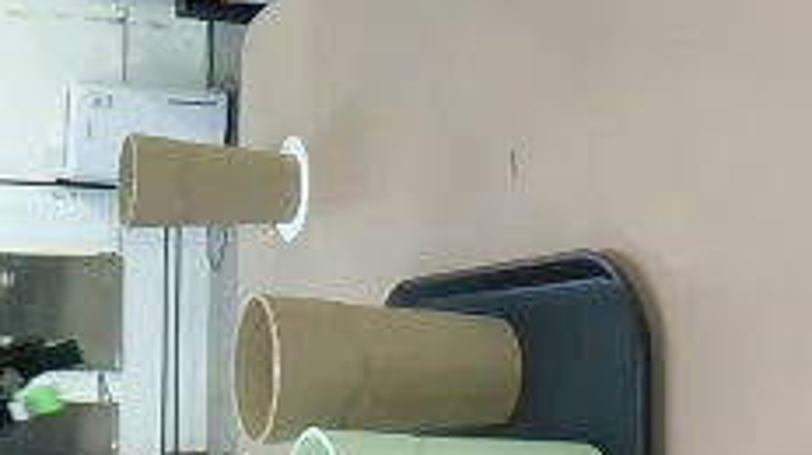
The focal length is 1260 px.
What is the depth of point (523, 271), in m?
0.71
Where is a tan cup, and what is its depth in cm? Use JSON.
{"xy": [316, 362], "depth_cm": 68.3}
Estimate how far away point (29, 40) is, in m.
4.63
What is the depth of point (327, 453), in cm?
63.3
